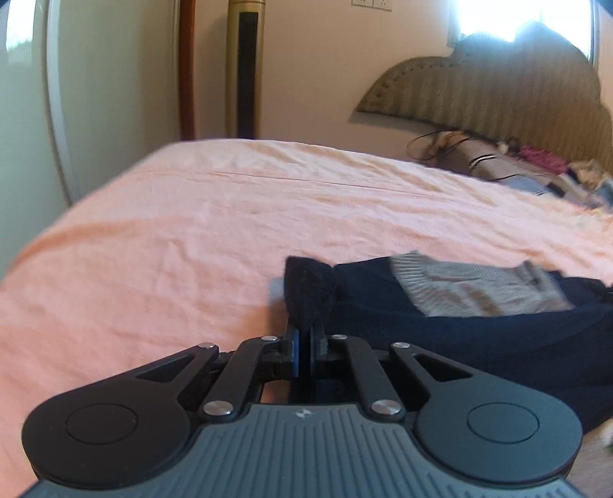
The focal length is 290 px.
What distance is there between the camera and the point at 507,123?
990 millimetres

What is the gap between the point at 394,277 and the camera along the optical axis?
0.217 meters

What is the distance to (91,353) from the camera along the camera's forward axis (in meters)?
0.136

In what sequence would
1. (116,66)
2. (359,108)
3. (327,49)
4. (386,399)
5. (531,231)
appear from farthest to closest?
(359,108), (327,49), (116,66), (531,231), (386,399)

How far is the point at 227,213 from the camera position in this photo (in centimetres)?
27.6

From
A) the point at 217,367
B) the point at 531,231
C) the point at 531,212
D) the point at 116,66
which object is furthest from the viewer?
the point at 116,66

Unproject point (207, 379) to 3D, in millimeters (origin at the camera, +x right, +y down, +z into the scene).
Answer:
(-29, 38, 79)

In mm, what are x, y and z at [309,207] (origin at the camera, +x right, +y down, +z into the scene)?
(8, -50, 302)

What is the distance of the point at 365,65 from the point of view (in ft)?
3.100

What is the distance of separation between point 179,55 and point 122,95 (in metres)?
0.439

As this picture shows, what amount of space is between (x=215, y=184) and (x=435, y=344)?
0.949 feet

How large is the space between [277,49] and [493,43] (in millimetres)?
960

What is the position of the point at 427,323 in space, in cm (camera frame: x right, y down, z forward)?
(8.2, 4.5, 17.2)

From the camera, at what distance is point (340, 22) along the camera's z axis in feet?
2.765

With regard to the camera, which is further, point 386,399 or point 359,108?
point 359,108

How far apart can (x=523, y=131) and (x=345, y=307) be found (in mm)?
1481

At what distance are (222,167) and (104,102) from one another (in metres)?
0.559

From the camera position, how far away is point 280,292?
20.1 centimetres

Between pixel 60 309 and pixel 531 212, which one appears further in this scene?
pixel 531 212

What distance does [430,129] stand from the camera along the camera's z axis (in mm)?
1080

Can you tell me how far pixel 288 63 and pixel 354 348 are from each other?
1.177m

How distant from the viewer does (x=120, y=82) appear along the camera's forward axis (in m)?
0.616

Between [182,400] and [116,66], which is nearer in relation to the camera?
[182,400]
